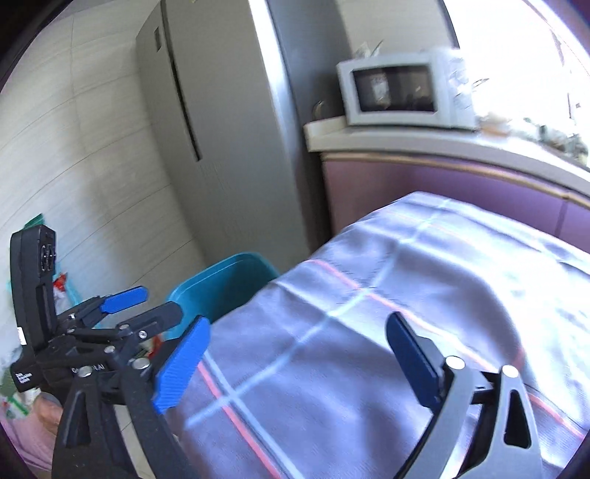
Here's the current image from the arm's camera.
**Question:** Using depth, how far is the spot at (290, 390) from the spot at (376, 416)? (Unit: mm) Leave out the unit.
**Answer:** 66

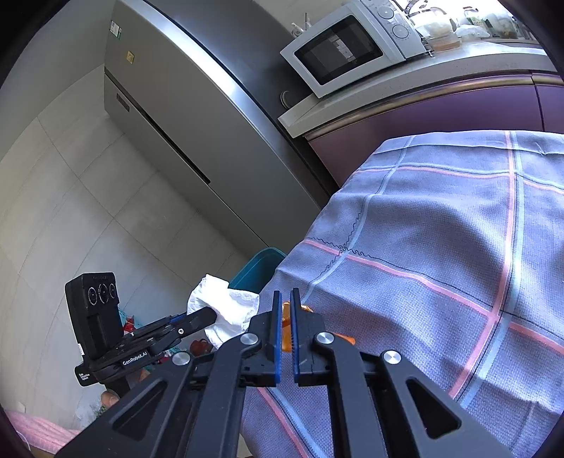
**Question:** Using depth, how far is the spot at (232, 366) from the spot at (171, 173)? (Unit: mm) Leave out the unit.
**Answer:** 1325

